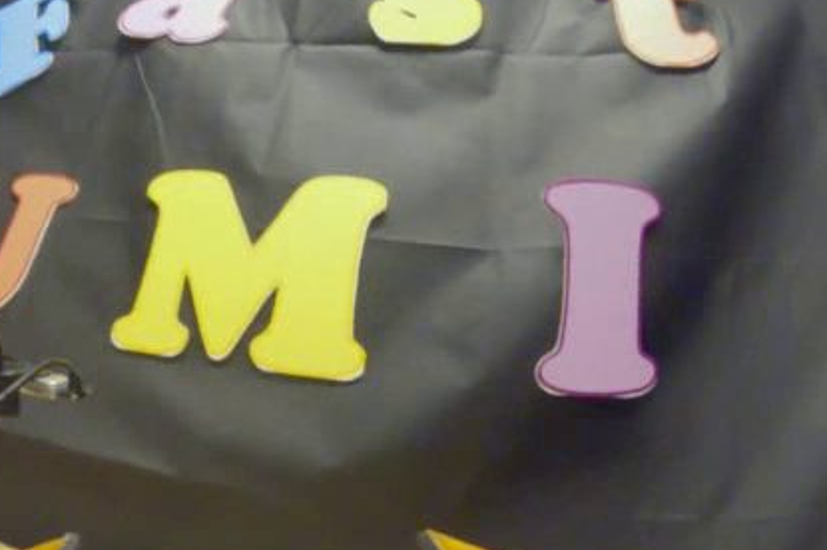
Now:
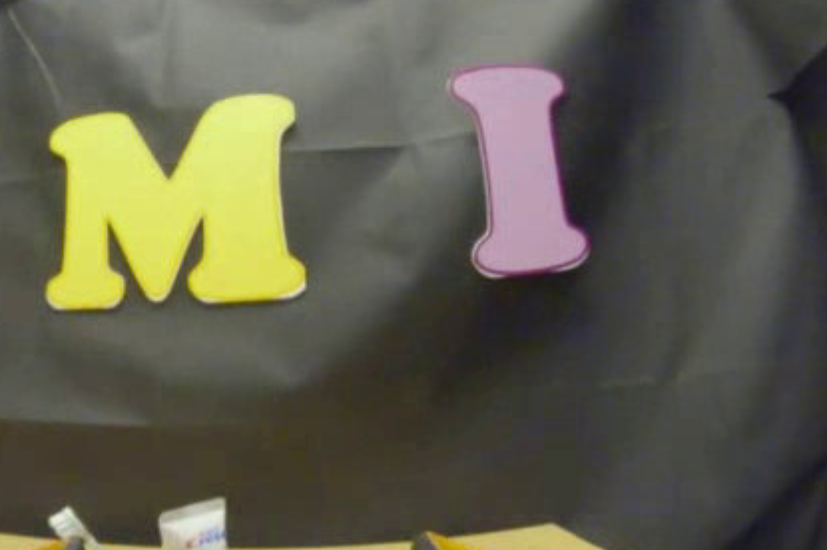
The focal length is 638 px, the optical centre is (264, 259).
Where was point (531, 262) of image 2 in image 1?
[594, 384]
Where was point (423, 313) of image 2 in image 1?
[475, 418]
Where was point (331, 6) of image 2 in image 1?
[444, 101]
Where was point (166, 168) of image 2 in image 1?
[252, 233]
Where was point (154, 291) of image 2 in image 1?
[215, 350]
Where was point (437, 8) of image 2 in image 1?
[547, 117]
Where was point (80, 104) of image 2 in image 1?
[184, 158]
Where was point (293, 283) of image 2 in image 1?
[353, 367]
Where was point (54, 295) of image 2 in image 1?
[119, 335]
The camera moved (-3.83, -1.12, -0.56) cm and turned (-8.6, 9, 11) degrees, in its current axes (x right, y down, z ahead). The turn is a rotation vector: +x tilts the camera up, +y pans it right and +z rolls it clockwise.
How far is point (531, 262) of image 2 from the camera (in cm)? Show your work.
Same point in image 1: (594, 384)
Lens distortion: too large to triangulate
Depth ≈ 74.9 cm
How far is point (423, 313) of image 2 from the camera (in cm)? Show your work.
Same point in image 1: (475, 418)
Lens distortion: too large to triangulate
Depth ≈ 77.2 cm
